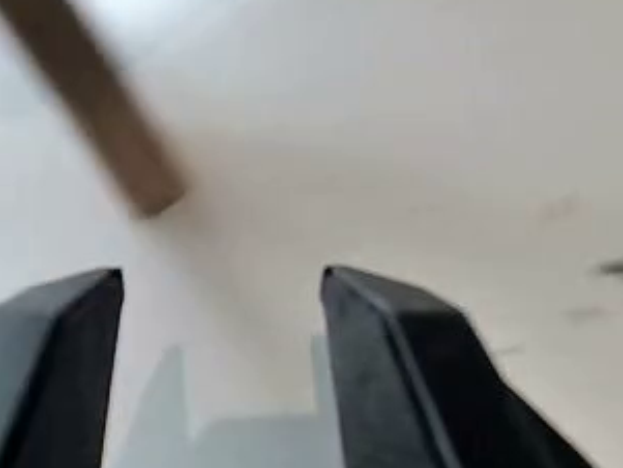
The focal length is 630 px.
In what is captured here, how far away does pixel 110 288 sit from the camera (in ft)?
0.296

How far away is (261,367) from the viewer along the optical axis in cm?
13.0

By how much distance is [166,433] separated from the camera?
12.6cm

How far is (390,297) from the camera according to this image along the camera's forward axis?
8.1cm

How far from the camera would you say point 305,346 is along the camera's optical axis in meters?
0.131

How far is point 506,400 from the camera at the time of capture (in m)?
0.067

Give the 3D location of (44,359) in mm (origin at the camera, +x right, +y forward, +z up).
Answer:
(-28, 62, -13)

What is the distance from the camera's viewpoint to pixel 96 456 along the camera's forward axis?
0.079 meters

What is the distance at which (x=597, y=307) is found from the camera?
0.124m

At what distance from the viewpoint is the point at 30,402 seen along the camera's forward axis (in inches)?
2.27

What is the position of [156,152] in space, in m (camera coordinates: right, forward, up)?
(-0.040, 0.158, 0.021)
